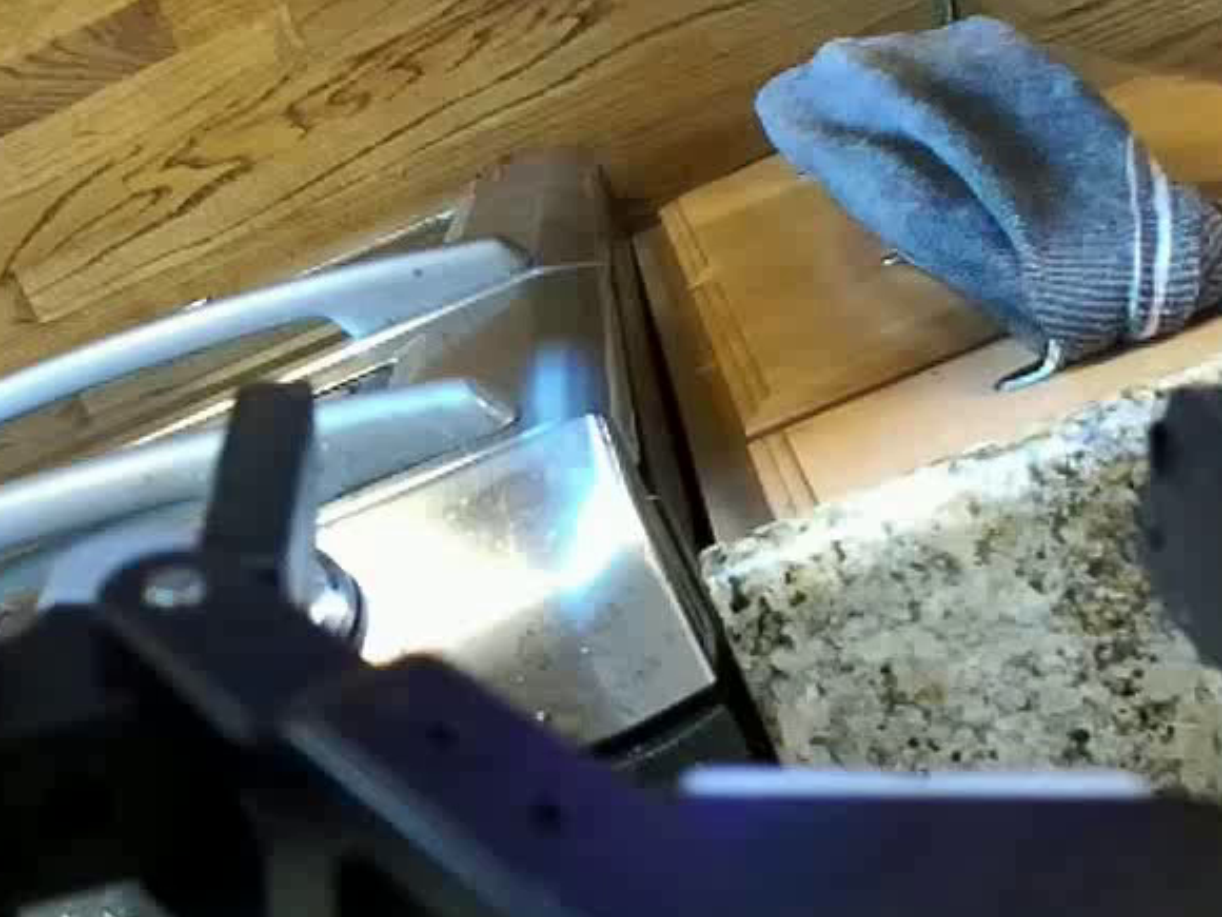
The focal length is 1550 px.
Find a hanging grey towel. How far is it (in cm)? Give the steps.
Position in the image: (991, 171)
Edges: (950, 285), (1103, 102)
Apparent size = sqrt((1103 - 950)^2 + (285 - 102)^2) = 239 px
True size ≈ 10.3 cm
Depth = focal length * true size / apparent size = 1550 * 10.3 / 239 = 66.8 cm
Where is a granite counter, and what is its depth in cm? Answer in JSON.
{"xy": [991, 614], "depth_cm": 50.4}
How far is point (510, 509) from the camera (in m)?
0.532
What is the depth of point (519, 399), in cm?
61.4
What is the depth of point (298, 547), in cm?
13.7
